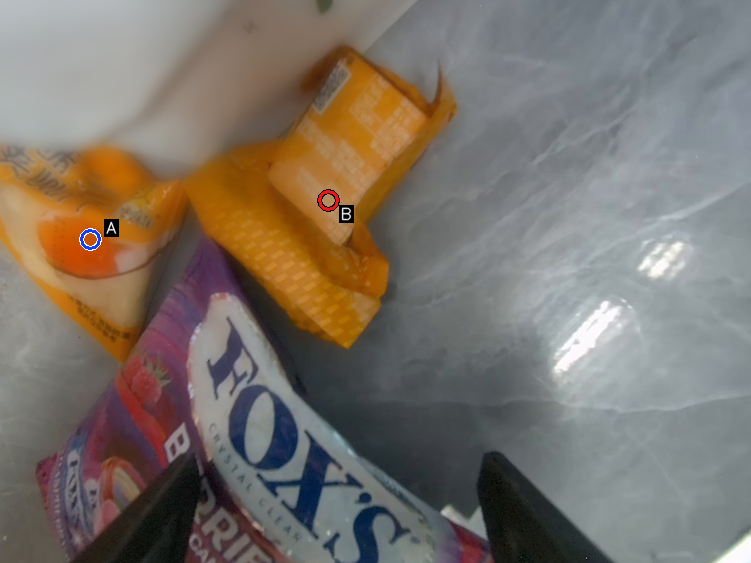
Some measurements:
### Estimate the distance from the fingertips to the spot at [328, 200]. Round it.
0.07m

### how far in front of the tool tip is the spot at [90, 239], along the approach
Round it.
0.05m

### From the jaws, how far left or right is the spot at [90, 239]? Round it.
Left by 0.09m

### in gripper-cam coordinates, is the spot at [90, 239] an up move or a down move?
Up

